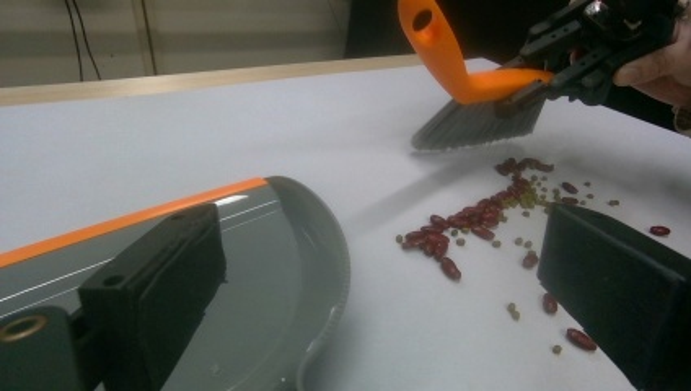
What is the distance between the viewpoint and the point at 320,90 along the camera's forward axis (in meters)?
0.418

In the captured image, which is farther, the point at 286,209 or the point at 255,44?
the point at 255,44

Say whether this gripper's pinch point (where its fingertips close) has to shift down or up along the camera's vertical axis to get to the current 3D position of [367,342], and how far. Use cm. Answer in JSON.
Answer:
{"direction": "down", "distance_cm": 6.5}

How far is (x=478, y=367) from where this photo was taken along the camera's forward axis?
0.171 meters

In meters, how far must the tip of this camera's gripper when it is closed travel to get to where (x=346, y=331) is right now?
0.088

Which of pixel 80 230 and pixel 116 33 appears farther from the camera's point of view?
pixel 116 33

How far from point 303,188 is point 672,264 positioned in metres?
0.183

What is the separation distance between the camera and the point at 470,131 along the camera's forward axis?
1.066ft

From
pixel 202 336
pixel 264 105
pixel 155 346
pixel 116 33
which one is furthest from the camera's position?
pixel 116 33

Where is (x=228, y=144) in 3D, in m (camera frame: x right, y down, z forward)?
(-0.098, -0.043, 0.296)

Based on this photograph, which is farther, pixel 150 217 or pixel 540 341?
pixel 150 217

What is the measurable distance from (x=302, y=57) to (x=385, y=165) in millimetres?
1487

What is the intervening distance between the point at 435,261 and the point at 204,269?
171mm

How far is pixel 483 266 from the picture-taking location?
22.6cm

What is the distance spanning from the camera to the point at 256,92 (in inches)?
15.17

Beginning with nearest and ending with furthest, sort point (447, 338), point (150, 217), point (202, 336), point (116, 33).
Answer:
point (202, 336) < point (447, 338) < point (150, 217) < point (116, 33)

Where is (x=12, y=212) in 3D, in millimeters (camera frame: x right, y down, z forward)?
(-194, 10, 204)

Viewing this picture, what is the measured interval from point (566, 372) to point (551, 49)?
0.823 feet

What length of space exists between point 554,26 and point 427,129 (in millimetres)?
132

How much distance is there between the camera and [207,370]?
15.0cm

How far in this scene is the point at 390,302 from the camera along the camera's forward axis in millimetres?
195

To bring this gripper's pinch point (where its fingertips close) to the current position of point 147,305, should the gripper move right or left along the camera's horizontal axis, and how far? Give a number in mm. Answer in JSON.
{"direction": "left", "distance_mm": 43}

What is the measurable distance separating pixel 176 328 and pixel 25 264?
157 millimetres

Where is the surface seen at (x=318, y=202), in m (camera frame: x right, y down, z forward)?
(-0.016, 0.004, 0.210)

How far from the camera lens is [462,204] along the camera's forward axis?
27.7cm

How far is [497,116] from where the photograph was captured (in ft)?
1.008

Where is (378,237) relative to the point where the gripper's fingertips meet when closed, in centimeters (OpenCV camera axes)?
(1.2, 2.0, 12.0)
